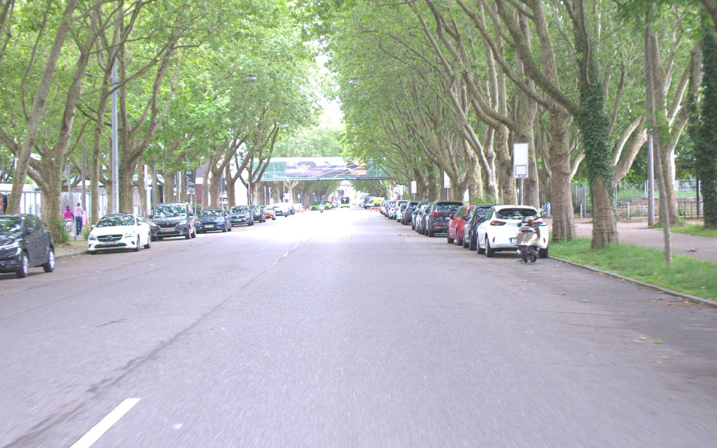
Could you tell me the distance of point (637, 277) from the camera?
26.8 m

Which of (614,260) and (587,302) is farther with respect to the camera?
(614,260)

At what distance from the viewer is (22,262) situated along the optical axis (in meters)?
29.9

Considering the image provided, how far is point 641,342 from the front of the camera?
1484 centimetres

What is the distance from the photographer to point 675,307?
19977 mm

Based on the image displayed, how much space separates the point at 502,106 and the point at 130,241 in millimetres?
20669

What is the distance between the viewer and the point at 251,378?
37.2 feet

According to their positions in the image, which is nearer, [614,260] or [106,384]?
[106,384]

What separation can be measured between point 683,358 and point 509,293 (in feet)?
31.0

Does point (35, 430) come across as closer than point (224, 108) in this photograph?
Yes

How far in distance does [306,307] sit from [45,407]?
31.4 feet

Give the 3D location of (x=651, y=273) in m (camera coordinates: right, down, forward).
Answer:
(6.06, 1.02, 27.40)

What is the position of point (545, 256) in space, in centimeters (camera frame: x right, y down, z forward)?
(459, 79, 3265)

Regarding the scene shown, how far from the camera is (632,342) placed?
48.7 ft

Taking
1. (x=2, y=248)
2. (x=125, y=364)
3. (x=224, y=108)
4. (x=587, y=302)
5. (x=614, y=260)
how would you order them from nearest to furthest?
(x=125, y=364) → (x=587, y=302) → (x=2, y=248) → (x=614, y=260) → (x=224, y=108)

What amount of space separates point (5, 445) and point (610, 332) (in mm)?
9183

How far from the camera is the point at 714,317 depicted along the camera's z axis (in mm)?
18446

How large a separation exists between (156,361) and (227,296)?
854 cm

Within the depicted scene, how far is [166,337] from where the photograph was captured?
1491 cm

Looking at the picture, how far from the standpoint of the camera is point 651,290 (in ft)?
78.3

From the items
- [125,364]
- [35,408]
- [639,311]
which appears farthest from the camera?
[639,311]

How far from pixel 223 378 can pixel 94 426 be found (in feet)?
8.46

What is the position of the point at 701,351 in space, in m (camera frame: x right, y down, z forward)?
(3.59, 1.33, 13.89)
